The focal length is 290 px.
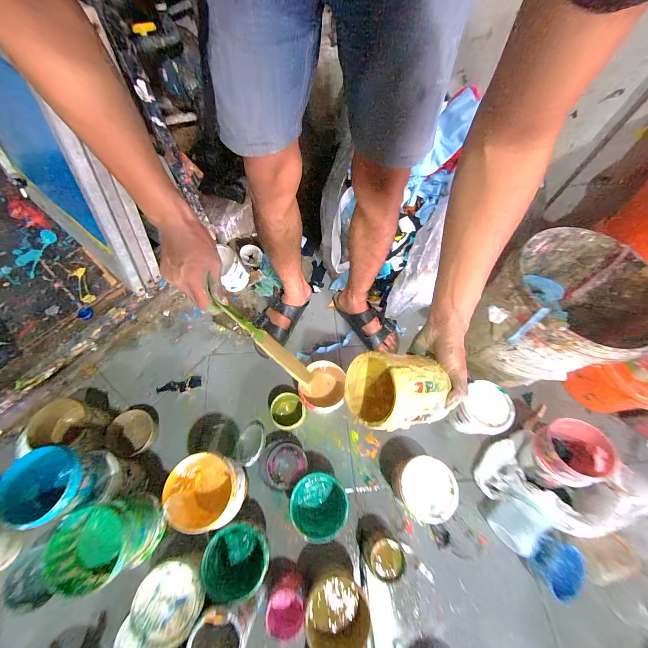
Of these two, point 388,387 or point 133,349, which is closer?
point 388,387

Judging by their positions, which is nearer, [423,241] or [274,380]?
[423,241]

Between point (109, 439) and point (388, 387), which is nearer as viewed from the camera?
point (388, 387)

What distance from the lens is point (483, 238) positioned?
13.54 inches

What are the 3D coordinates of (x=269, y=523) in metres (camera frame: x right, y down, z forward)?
(-0.132, 0.485, 0.697)

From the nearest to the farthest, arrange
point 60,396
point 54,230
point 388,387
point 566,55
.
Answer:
point 566,55
point 388,387
point 60,396
point 54,230

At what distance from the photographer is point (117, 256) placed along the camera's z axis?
0.704 meters

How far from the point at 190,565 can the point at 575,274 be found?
3.632 feet

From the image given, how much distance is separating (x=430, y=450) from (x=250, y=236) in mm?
945

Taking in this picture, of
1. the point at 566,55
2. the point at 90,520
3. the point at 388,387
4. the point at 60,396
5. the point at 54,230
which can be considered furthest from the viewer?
the point at 54,230

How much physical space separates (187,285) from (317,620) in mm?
698

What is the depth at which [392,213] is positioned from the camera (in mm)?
590

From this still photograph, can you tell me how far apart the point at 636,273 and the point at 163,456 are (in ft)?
3.901

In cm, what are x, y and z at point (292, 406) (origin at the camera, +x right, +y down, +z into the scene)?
(-9.3, 23.9, 83.3)

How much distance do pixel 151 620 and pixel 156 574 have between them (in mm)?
67

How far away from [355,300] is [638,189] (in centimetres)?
70.1

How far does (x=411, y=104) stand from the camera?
17.17 inches

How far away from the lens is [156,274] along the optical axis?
32.57 inches

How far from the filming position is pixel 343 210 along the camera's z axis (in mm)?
839

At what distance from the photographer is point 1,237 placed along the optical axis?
39.58 inches

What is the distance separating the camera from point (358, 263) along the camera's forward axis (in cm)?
72.1

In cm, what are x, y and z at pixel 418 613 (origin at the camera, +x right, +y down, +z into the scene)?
(21.0, 64.0, 63.3)

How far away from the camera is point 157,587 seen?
1.796ft
